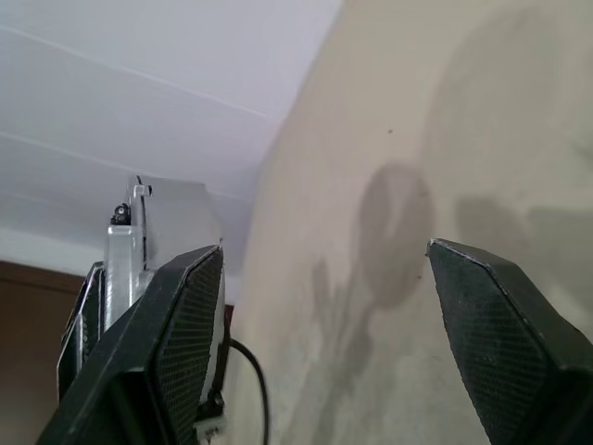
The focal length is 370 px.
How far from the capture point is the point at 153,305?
0.226 ft

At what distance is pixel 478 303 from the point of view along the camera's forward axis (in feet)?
0.256

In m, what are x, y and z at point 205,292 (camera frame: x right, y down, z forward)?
(-0.021, 0.017, 0.087)

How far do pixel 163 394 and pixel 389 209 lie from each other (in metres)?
0.230

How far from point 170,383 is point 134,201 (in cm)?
8.2

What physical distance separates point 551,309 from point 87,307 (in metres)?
0.130

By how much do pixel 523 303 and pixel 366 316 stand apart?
20.2cm

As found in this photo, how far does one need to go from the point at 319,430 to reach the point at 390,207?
0.599ft

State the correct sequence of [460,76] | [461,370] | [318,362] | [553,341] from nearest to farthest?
1. [553,341]
2. [461,370]
3. [460,76]
4. [318,362]

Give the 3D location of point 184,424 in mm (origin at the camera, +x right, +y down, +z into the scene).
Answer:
(-21, 40, 71)

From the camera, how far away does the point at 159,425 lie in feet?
0.206

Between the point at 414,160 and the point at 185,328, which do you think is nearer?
the point at 185,328

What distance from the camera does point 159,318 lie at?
0.216 feet

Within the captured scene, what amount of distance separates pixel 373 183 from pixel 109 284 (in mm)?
232

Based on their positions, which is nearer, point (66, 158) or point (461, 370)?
point (461, 370)

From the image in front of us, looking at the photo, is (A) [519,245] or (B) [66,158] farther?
(B) [66,158]

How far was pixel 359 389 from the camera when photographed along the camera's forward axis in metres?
0.242

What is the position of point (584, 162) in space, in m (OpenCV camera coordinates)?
(0.110, -0.023, 0.136)

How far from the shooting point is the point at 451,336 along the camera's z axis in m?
0.092

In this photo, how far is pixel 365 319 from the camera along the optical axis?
10.32 inches

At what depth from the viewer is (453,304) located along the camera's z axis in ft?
0.299

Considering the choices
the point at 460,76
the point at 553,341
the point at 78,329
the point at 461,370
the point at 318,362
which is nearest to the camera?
the point at 553,341

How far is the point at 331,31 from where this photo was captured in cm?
60.5
